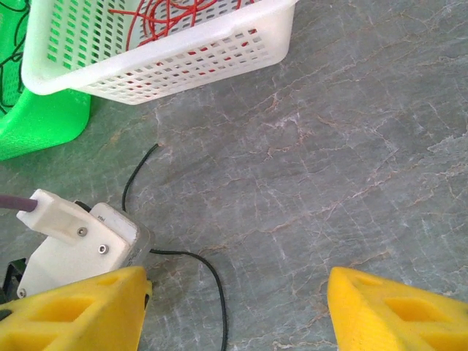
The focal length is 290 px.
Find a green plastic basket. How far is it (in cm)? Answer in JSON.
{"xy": [36, 122], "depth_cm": 29.1}
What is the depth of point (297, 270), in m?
0.233
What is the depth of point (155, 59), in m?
0.208
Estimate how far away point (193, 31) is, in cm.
19.7
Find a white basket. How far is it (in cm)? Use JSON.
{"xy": [75, 39], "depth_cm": 29.9}
